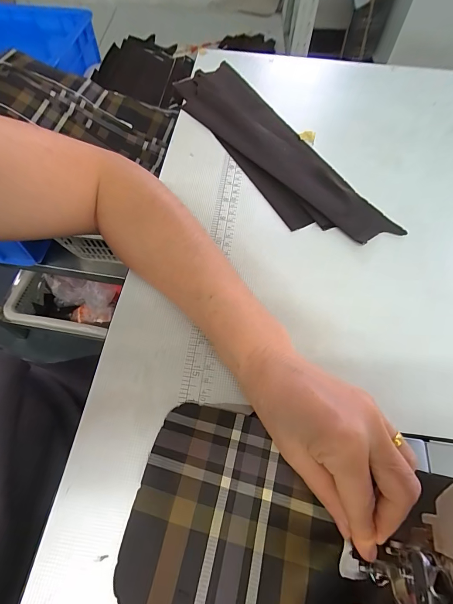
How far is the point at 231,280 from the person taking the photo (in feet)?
0.75

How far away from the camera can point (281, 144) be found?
0.36 meters

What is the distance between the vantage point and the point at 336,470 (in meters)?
0.17

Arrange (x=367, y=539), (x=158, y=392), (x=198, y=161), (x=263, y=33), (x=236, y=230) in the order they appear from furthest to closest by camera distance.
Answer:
(x=263, y=33) > (x=198, y=161) > (x=236, y=230) > (x=158, y=392) > (x=367, y=539)

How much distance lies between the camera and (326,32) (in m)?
2.05

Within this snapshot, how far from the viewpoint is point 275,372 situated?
0.20 meters

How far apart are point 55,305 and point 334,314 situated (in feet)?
2.92

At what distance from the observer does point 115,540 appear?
192 millimetres

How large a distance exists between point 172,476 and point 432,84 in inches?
21.92

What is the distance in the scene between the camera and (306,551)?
18.5 cm

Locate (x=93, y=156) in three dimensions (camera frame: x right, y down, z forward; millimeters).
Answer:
(-107, -116, 250)

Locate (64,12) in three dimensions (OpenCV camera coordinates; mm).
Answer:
(-331, -591, 638)

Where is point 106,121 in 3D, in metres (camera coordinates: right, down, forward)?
(-0.184, -0.277, 0.481)

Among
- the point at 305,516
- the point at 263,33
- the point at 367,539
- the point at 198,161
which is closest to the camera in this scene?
the point at 367,539

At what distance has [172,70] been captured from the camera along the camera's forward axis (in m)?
0.63

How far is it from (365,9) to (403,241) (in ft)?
7.49

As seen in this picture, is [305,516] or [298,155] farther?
[298,155]

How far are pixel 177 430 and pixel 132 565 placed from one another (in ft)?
0.25

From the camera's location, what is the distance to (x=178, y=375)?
0.24m

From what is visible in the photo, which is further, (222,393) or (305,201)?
(305,201)

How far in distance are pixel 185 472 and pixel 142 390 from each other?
0.06m

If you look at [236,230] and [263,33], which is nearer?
[236,230]

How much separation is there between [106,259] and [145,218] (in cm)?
35.1
